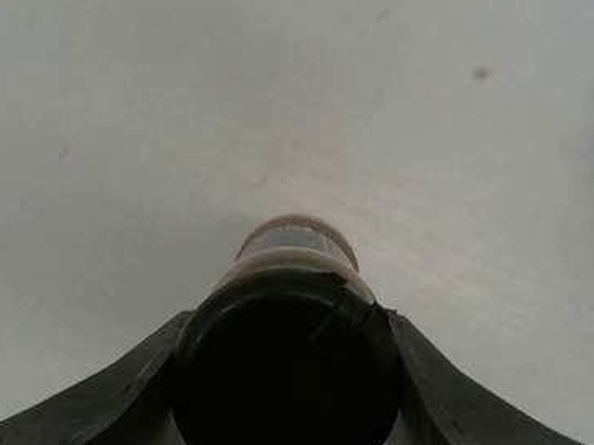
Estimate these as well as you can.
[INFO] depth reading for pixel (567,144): 32 centimetres
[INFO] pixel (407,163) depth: 31 centimetres
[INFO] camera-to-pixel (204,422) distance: 11 centimetres
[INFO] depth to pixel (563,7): 32 centimetres
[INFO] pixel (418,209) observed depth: 31 centimetres
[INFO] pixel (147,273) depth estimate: 31 centimetres
